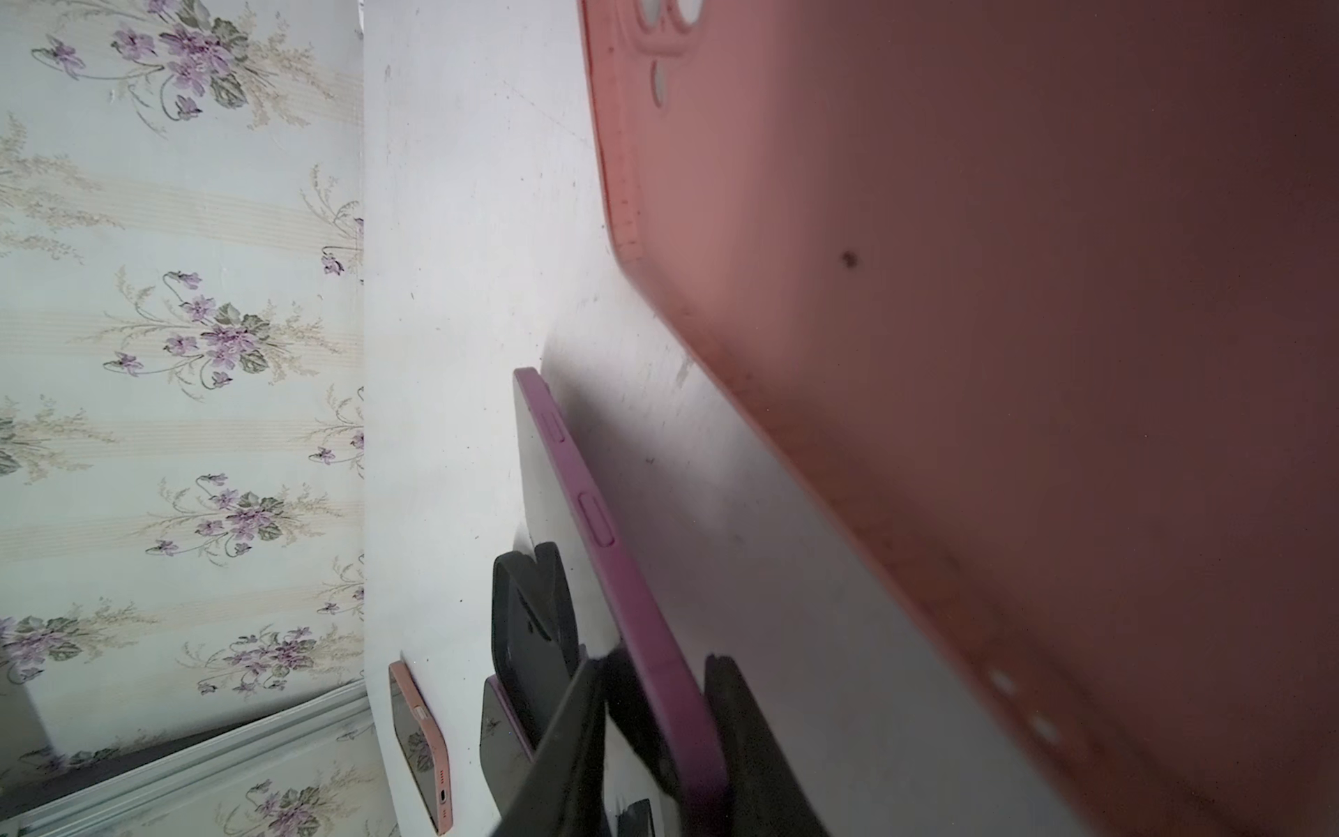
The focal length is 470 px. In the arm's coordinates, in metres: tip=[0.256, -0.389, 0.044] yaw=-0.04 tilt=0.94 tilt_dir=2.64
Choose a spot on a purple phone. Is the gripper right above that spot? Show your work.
Purple phone: pixel (569, 518)
Where the gripper would land: (766, 620)
Offset right in the image ≈ -0.024 m
Offset up in the image ≈ 0.027 m
Image right, in the arm's axes = (cos(yaw), sin(yaw)) = (cos(-0.04), sin(-0.04)) = (0.999, -0.040)
Image up, in the arm's axes = (-sin(yaw), cos(yaw)) = (0.040, 0.999)
Move = offset right · image right + offset up · image up = -0.024 · (0.999, -0.040) + 0.027 · (0.040, 0.999) = (-0.023, 0.028) m
New position = tip + move = (0.256, -0.389) + (-0.023, 0.028) = (0.233, -0.361) m
Length of the move = √((-0.023)² + 0.028²) = 0.036 m
Lined up (within 0.02 m)? 0.036 ≥ 0.02, so no
